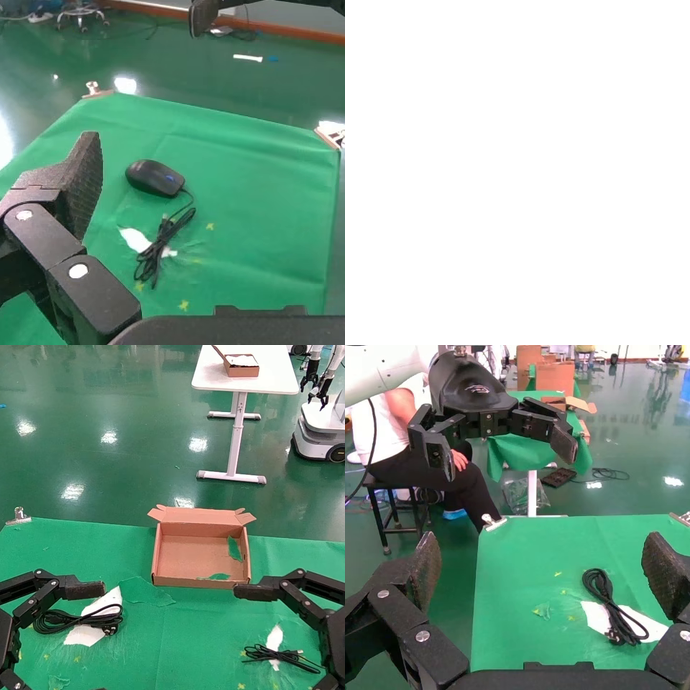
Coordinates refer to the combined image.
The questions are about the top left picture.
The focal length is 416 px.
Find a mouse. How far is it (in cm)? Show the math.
Position in the image: (155, 178)
Opposite edges: (127, 168), (183, 187)
Size in the image = √((183 - 127)² + (187 - 168)²) = 59 px
Real size ≈ 9.9 cm
Distance from the camera = focal length × real size / size in the image = 416 × 9.9 / 59 = 69.8 cm
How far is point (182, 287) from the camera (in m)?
0.554
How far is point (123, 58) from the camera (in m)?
2.784
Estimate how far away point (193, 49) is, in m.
2.926
